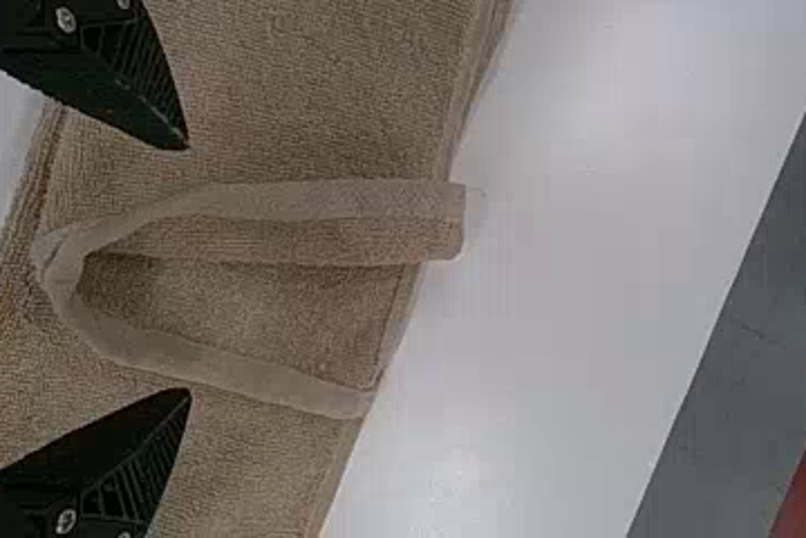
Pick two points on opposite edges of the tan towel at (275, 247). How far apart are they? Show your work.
Actual size ≈ 17.3 cm
Edges: (29, 160), (411, 296)
Apparent size = √((411 - 29)² + (296 - 160)²) = 405 px
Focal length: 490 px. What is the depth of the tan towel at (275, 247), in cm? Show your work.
Depth = focal length × actual size / apparent size = 490 × 17.3 / 405 = 20.9 cm
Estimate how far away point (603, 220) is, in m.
0.281
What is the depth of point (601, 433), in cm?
29.7
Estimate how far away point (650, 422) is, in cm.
30.5
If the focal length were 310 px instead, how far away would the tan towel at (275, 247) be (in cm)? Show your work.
Depth = focal length × actual size / apparent size = 310 × 17.3 / 405 = 13.2 cm
